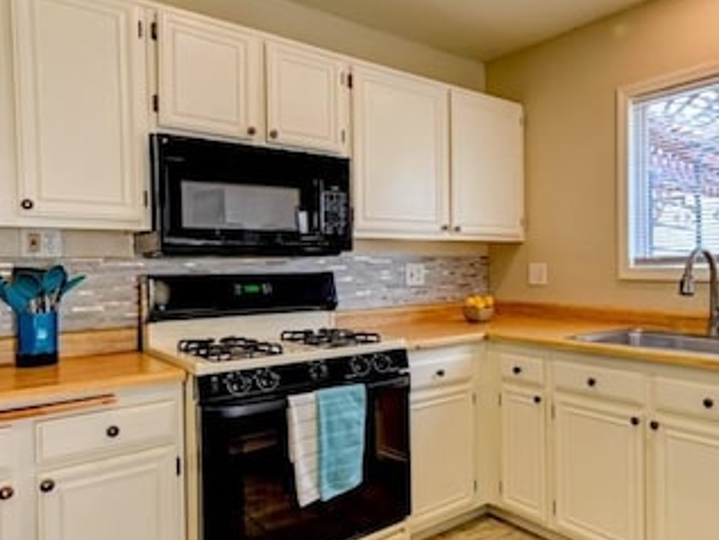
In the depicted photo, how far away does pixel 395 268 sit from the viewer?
3.17 meters

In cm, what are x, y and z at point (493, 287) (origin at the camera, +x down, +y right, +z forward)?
(10, 84, 355)

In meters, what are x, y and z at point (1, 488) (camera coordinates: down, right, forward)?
(0.57, -0.90, 1.75)

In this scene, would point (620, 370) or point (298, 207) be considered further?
point (298, 207)

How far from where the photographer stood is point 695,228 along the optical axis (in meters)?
2.50

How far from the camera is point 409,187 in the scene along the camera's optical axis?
2.86 meters

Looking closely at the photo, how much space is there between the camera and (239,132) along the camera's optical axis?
2407 mm

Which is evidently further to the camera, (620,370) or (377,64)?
(377,64)

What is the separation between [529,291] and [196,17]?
2.10 metres

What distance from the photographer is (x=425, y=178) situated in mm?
2908

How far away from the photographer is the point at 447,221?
299 centimetres

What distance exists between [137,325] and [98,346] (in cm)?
15

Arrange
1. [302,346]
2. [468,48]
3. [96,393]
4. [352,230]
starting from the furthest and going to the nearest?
1. [468,48]
2. [352,230]
3. [302,346]
4. [96,393]

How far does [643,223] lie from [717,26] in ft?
3.00

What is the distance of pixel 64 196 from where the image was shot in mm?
2126

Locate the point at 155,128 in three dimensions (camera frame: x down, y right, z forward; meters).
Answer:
(-0.50, -0.69, 2.27)

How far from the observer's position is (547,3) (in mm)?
2699

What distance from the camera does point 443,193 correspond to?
2976 millimetres

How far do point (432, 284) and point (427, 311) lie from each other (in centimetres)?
16

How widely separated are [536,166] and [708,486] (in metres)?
1.94

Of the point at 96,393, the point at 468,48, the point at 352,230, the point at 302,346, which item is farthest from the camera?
the point at 468,48

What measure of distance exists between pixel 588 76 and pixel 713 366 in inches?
68.8

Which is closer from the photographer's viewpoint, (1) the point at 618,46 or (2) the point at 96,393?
(2) the point at 96,393
